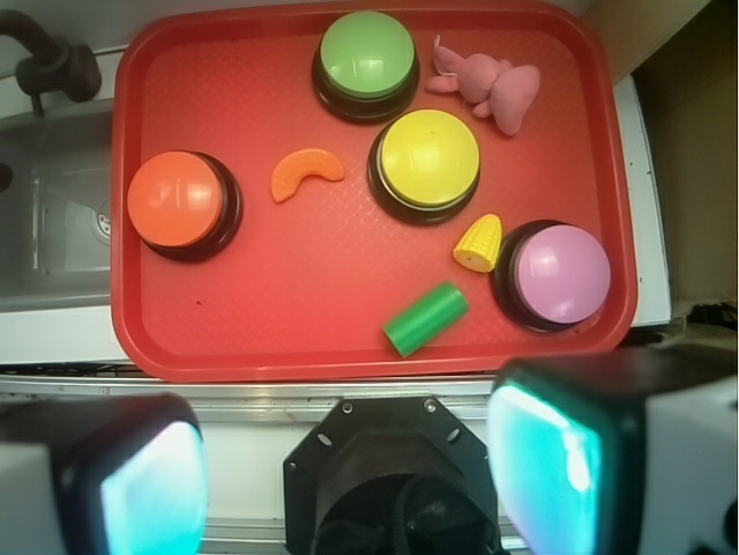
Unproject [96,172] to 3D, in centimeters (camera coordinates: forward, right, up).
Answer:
(30.6, -21.3, 9.2)

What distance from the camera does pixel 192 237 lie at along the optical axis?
0.274m

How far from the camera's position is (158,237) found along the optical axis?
0.892 feet

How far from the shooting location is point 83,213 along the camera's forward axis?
30.3cm

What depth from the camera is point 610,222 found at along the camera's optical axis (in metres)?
0.305

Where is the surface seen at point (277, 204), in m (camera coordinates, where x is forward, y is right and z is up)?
(0.306, -0.059, 0.063)

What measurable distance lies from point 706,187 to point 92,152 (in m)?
0.507

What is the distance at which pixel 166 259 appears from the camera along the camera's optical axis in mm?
299

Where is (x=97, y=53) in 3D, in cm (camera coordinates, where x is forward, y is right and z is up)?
(31.2, -22.4, 20.3)

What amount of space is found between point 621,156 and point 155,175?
1.221ft

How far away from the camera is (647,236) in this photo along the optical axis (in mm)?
314

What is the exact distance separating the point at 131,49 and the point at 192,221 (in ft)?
0.555

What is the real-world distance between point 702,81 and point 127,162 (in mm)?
462

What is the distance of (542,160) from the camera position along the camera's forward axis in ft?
1.031

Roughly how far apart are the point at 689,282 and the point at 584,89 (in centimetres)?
19.0

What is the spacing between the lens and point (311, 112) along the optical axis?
0.313 m

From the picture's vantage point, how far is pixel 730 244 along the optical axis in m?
0.264

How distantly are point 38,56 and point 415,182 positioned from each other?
0.307 m
